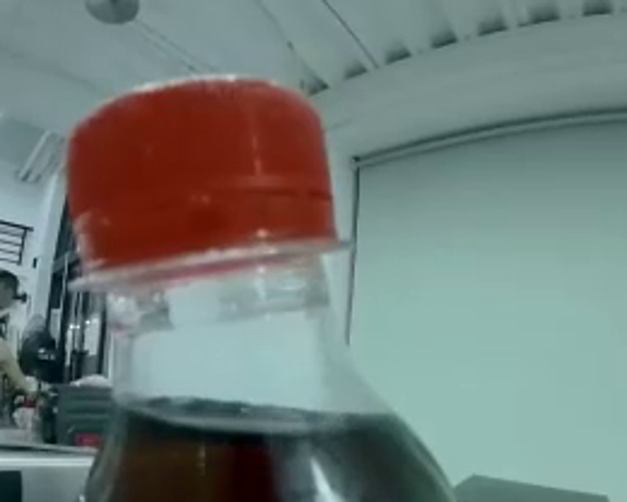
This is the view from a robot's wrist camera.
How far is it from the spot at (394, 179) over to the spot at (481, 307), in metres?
0.840 m
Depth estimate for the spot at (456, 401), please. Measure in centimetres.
148.5 cm
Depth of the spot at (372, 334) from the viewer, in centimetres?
182.8 cm
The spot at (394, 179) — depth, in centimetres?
206.0 cm
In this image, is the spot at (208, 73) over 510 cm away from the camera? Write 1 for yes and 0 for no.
0
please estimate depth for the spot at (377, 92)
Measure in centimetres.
193.1 cm
